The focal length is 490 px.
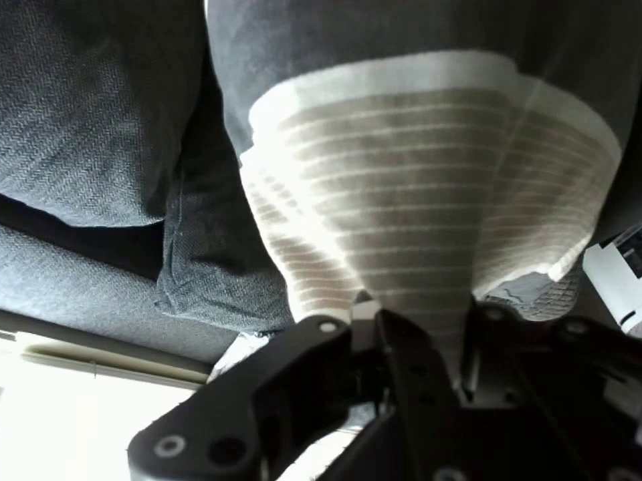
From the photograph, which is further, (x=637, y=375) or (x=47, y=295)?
(x=47, y=295)

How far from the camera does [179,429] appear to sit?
8.7 centimetres

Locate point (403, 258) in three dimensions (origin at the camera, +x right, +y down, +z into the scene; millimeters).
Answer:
(22, 5, 130)

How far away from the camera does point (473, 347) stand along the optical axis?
123 millimetres

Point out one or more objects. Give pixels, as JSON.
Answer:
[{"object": "pillow", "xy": [416, 187]}]

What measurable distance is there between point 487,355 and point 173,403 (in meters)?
0.775

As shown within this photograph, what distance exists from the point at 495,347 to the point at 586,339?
0.025 m

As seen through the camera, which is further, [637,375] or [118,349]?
[118,349]

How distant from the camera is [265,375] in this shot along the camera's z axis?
0.102m

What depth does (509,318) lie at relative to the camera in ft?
0.414

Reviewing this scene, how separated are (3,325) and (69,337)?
0.084 meters

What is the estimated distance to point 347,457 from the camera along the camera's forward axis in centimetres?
8.4

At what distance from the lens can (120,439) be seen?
0.713m

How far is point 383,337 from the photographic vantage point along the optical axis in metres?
0.116

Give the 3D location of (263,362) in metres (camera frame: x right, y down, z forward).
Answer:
(-0.012, 0.026, 0.106)

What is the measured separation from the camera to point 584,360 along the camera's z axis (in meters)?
0.111

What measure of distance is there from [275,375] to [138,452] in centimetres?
3.0

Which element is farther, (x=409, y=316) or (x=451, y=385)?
(x=409, y=316)
